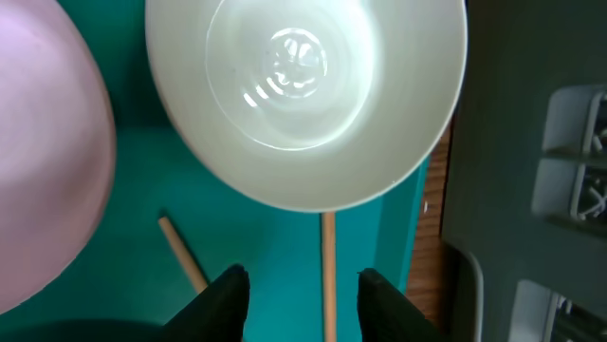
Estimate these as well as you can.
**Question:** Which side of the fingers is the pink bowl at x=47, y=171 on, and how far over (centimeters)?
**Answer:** left 10.7

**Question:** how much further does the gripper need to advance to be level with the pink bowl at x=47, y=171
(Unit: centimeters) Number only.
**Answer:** 4.4

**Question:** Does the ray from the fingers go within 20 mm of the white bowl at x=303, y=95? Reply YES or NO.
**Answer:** NO

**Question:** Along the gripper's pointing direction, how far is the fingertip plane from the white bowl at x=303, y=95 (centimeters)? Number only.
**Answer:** 8.4

